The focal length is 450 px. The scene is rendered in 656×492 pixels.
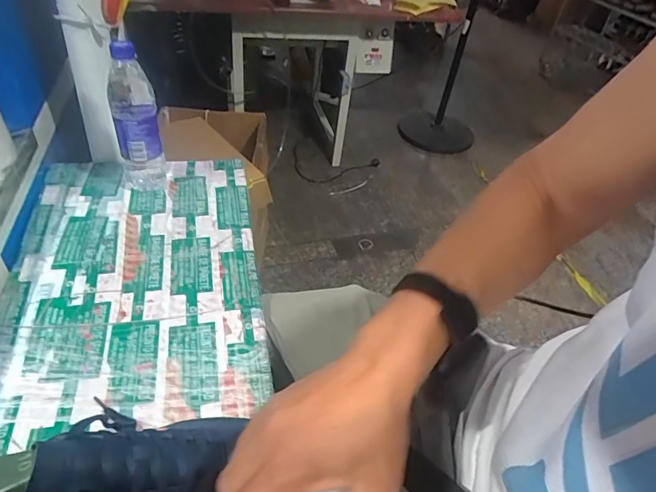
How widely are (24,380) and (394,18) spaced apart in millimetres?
1757

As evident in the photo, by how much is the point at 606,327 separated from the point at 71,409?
1.686 ft

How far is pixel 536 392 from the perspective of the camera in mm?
367

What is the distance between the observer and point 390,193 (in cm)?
196.5

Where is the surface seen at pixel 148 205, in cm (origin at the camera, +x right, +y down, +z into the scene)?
(-28.4, -6.4, 72.1)

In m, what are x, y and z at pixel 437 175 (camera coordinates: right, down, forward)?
(0.510, -0.327, 2.112)

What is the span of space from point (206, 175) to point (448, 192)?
145.0cm

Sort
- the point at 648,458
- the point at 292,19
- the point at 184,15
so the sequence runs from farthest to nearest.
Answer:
the point at 292,19, the point at 184,15, the point at 648,458

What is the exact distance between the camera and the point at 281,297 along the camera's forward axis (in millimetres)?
655

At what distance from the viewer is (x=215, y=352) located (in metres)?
0.540

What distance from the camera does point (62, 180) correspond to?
0.740m

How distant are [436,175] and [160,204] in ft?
5.261

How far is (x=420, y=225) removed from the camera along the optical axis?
1.833 m

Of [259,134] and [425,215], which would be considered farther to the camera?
[425,215]

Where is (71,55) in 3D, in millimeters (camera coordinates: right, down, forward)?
(-392, -292, 697)

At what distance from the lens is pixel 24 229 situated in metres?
0.649

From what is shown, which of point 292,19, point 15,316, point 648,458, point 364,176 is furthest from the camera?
point 364,176

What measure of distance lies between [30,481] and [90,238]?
402 millimetres

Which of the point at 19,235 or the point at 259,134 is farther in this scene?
the point at 259,134

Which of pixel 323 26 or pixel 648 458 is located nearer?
pixel 648 458

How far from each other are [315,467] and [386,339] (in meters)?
0.099

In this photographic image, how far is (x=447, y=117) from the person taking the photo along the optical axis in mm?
2540

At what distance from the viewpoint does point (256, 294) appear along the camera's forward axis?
60.7 cm
